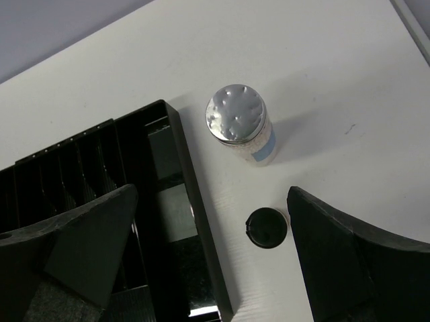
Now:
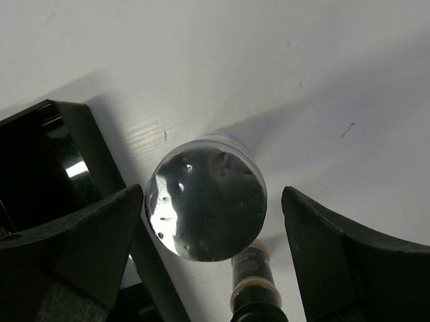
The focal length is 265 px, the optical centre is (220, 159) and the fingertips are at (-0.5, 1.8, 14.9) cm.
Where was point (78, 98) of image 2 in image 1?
[174, 109]
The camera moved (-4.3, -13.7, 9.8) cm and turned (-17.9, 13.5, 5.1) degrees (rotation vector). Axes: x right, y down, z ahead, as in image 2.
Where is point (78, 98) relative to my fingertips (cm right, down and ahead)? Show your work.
In image 1: (174, 109)
Lens distortion: small
With the camera's turn undone = (174, 109) rotated by (17.9, -13.5, -5.1) degrees = (85, 15)
Shift in y = 15 − 98 = -83 px
Pixels from centre = 15 − 159 = -144 px
Depth = (focal length × move down − pixels from centre × move ahead) ÷ shift = (265 × (-13.7) − (-144) × 9.8) ÷ (-83) = (-3630.5 − (-1411.2)) ÷ (-83) = -2219.3 ÷ (-83) = 26.7 cm
Right of the camera ≈ -14.5 cm
Down from the camera ≈ -6.2 cm
From the fingertips = (right, down, depth) − fingertips = (-14.5, -6.2, 26.7) − (-0.5, 1.8, 14.9) = (-14.0, -8.0, 11.8) cm
If I closed now, would that point be between the fingertips? no
